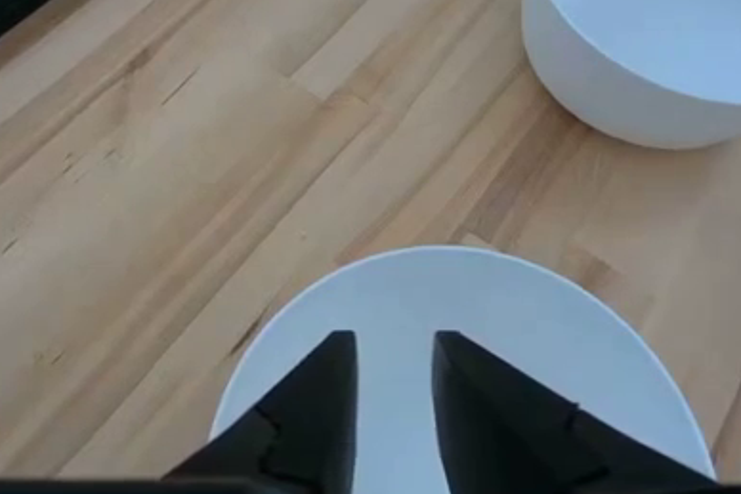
Input: How far are the gripper fingertips from the white bowl at x=696, y=6? [centimeters] Answer in a sentence.
Output: I estimate 33.8 centimeters.
